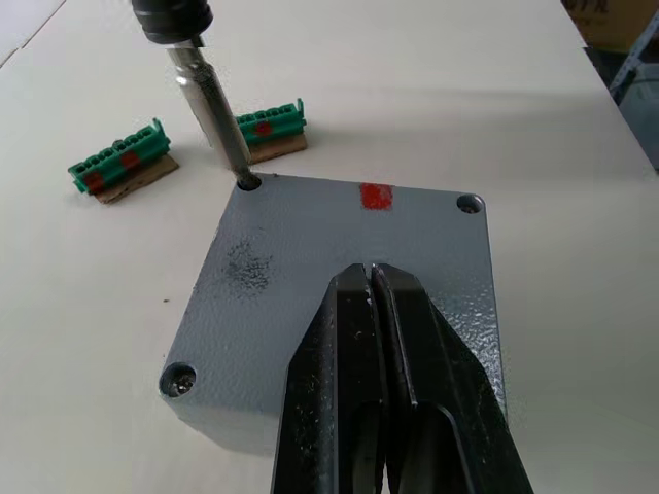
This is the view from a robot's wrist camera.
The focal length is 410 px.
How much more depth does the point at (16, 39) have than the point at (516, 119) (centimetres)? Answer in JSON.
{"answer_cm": 4.3}
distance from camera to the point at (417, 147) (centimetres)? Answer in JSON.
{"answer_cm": 21.8}
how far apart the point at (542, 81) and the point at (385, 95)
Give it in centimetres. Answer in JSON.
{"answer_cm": 10.3}
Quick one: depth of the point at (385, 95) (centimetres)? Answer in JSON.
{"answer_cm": 24.4}
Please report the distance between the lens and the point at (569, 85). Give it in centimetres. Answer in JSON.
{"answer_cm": 25.5}
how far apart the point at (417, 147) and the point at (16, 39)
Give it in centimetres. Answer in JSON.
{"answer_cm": 28.4}
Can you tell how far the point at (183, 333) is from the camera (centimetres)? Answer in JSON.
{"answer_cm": 9.8}
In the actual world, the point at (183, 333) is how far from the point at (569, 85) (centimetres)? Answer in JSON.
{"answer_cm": 27.4}
